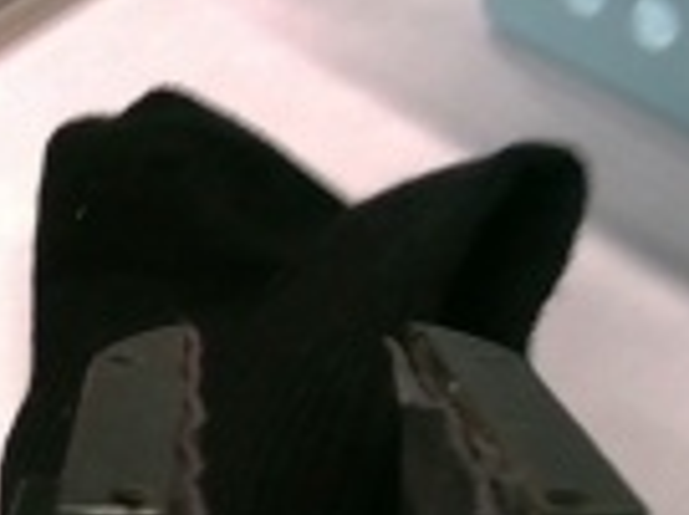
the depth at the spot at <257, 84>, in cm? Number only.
23.2
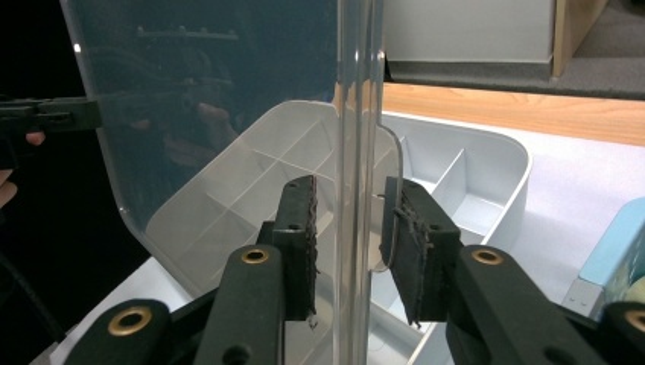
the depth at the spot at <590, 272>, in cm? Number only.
15.8
